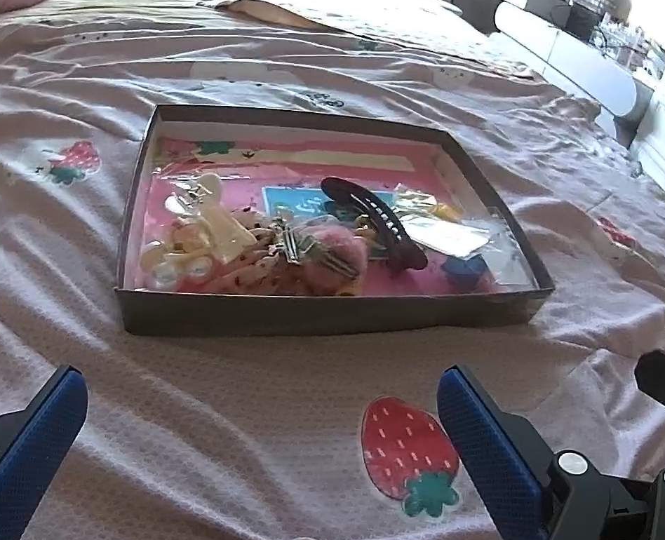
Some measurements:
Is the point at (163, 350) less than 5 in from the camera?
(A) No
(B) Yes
A
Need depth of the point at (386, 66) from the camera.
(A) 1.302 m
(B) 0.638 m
B
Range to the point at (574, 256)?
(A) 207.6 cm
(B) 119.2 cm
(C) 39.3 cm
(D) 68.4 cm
C
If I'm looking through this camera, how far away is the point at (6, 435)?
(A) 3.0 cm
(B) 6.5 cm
B
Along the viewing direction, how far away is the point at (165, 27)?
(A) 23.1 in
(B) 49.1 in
A
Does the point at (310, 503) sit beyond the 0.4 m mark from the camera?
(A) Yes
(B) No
B
